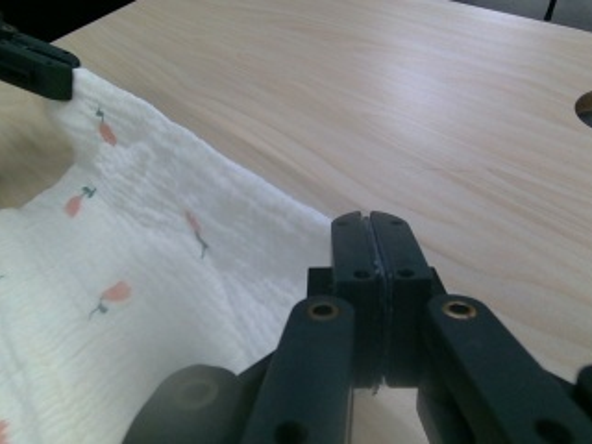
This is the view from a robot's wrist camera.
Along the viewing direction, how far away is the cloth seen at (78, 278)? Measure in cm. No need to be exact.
25 cm or so.
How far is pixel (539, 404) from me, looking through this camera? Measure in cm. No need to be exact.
5 cm from the camera.
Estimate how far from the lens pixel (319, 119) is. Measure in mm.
Close to 296 mm.
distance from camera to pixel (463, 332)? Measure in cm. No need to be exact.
I'd say 6 cm.
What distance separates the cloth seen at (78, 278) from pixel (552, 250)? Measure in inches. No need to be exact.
It's about 10 in.
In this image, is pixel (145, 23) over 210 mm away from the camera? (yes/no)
yes
